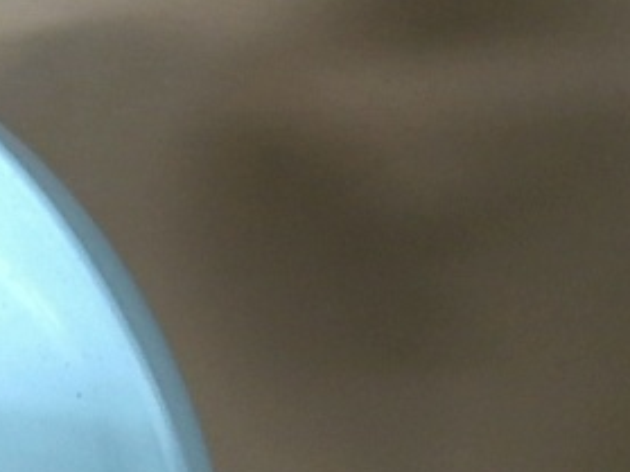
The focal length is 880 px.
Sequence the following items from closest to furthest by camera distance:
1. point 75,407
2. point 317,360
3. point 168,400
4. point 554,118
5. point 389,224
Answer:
1. point 168,400
2. point 75,407
3. point 554,118
4. point 389,224
5. point 317,360

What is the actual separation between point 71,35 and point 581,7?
169 millimetres

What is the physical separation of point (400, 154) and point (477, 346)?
0.069 m

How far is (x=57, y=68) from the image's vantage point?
309 mm

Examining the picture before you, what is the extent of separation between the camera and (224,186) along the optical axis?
0.302 meters

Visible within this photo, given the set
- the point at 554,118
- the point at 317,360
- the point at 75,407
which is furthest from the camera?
the point at 317,360

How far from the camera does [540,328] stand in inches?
11.03

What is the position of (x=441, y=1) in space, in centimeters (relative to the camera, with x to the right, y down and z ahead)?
(3.7, -6.8, 25.7)

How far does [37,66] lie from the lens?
312 mm

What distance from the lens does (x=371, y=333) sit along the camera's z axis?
0.301m

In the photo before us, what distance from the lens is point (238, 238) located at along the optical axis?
306mm

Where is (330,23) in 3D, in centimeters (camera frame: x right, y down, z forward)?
(0.5, -6.5, 27.1)

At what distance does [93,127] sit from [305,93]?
0.083 meters

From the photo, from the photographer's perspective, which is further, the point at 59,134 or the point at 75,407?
the point at 59,134

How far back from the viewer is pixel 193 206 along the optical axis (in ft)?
1.011

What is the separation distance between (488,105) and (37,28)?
0.524ft

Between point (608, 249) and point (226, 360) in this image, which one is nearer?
point (608, 249)

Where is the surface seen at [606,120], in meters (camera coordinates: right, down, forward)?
(0.083, -0.033, 0.253)

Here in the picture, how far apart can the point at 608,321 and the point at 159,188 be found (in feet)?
0.515

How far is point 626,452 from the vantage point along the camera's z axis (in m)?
0.284

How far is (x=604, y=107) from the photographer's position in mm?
252

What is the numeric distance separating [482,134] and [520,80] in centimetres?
2.0

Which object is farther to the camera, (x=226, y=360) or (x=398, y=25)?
(x=226, y=360)
